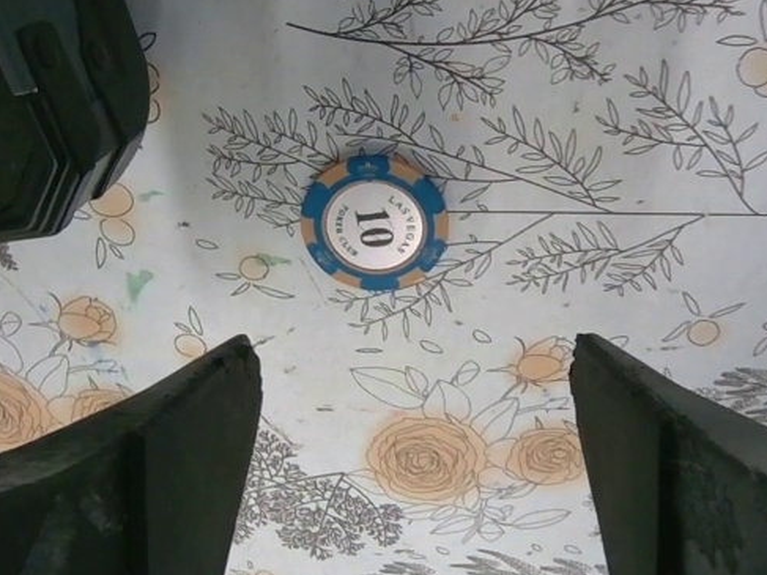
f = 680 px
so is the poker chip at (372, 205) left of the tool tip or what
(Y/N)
Y.

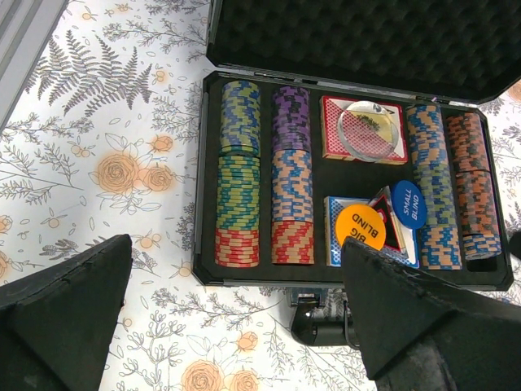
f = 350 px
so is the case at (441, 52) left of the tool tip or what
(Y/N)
N.

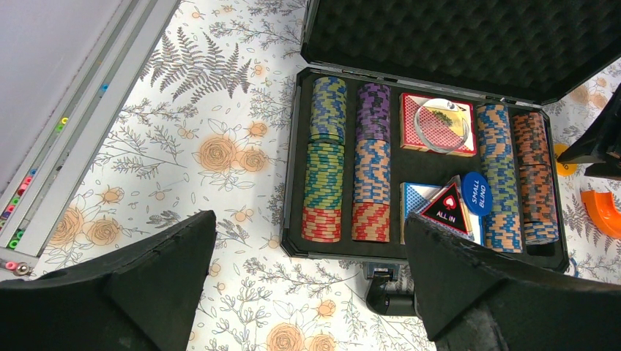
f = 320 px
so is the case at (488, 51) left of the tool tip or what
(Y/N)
N.

